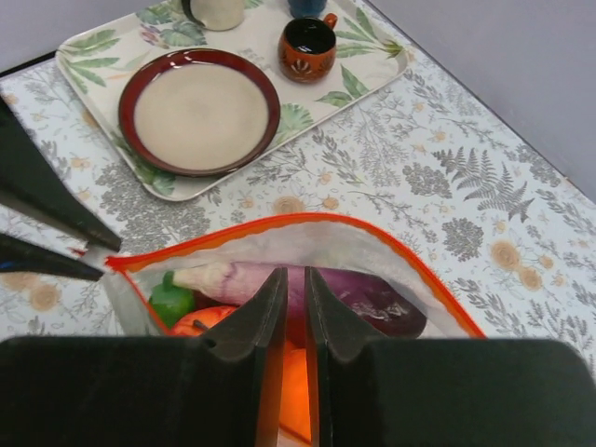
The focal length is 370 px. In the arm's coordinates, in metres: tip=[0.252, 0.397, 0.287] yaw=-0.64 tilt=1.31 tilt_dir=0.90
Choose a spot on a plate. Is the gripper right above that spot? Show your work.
Plate: pixel (199, 109)
Spot straight below the gripper: (267, 351)
Gap right in the image: about -0.104 m
Gap up in the image: about 0.299 m
Image right, in the arm's axes = (cos(yaw), sin(yaw)) = (cos(-0.64), sin(-0.64)) = (0.802, -0.597)
Image up, in the arm's axes = (-sin(yaw), cos(yaw)) = (0.597, 0.802)
Move = gap right * image right + gap up * image up = -0.104 * (0.802, -0.597) + 0.299 * (0.597, 0.802) = (0.095, 0.302) m
Goal = tip + move = (0.252, 0.397) + (0.095, 0.302) = (0.347, 0.699) m
Distance to move = sqrt(0.095^2 + 0.302^2) = 0.317 m
Lined up (within 0.02 m)? 0.317 >= 0.02, so no
